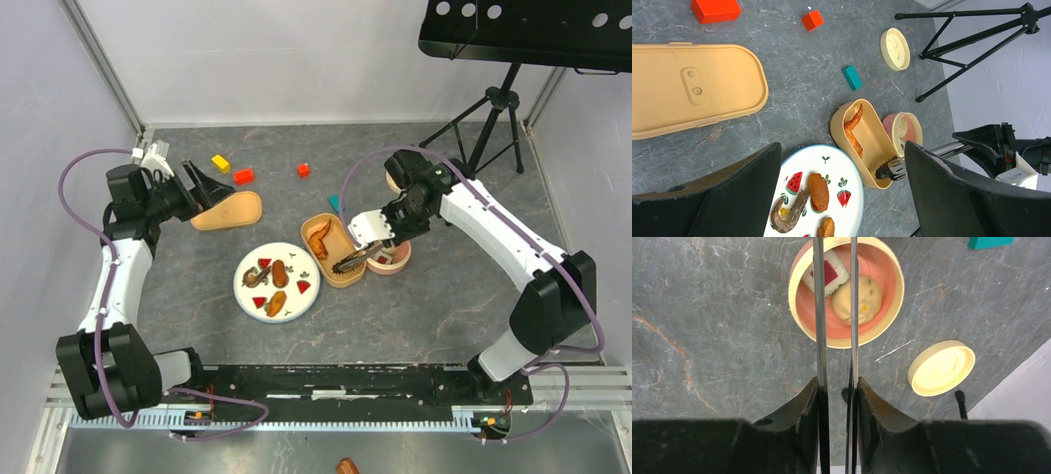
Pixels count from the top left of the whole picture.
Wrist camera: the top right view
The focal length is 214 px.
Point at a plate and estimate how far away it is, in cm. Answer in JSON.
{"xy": [856, 172], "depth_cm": 41.6}
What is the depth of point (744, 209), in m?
0.092
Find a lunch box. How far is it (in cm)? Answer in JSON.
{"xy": [875, 146], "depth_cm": 48.8}
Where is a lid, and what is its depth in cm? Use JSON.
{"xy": [691, 89], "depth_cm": 25.7}
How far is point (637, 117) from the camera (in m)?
0.224
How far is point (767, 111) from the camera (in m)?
0.329
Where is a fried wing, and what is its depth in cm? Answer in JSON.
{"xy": [848, 128], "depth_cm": 41.4}
